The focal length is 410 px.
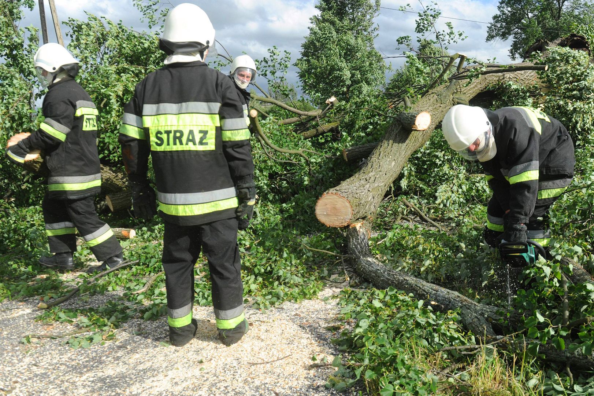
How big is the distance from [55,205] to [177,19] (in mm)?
2643

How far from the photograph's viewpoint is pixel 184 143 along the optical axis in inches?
95.3

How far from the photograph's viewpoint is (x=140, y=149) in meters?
2.59

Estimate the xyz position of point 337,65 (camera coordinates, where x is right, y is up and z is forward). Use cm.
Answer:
(240, 791, 2442)

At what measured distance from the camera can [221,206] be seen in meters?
2.53

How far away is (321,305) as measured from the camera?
3373 millimetres

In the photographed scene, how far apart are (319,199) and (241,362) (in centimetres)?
198

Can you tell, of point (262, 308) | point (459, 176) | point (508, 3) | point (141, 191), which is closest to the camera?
point (141, 191)

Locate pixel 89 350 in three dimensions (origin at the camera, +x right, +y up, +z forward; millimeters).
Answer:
(-1346, -991, 2656)

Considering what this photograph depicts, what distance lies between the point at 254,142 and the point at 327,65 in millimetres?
20279

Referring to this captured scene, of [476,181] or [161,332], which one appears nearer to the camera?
[161,332]

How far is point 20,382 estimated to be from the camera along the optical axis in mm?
2234

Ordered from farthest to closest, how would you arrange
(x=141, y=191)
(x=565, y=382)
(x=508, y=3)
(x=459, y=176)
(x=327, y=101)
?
(x=508, y=3)
(x=327, y=101)
(x=459, y=176)
(x=141, y=191)
(x=565, y=382)

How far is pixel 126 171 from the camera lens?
267 cm

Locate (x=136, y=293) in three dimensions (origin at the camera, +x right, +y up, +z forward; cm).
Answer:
(-140, -83, 354)

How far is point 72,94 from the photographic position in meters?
3.83

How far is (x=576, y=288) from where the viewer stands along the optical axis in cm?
223

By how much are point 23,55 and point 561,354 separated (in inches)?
280

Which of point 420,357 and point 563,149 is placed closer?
point 420,357

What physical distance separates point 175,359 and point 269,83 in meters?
5.67

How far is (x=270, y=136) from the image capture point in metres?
6.08

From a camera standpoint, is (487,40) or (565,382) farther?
(487,40)

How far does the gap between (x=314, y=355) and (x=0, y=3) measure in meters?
6.89
